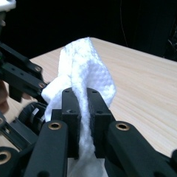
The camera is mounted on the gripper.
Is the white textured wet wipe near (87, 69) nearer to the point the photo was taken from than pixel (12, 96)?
yes

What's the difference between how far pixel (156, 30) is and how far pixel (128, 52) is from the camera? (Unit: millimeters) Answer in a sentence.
With pixel (128, 52) set to zero depth, pixel (156, 30) sits at 957 millimeters.

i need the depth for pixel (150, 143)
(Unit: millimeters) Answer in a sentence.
From the viewpoint of this photo, pixel (150, 143) is 266 millimeters away.

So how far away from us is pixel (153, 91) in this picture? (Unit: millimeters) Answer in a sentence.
Pixel (153, 91) sits 374 millimeters from the camera.

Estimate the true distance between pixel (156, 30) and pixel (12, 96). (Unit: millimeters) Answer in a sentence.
The distance of pixel (156, 30) from pixel (12, 96) is about 1556 millimeters.

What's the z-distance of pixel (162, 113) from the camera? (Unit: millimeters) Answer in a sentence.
The estimated depth of pixel (162, 113) from the camera is 318 millimeters.

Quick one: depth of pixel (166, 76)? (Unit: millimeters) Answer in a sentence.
In camera coordinates, pixel (166, 76) has a depth of 421 millimeters.

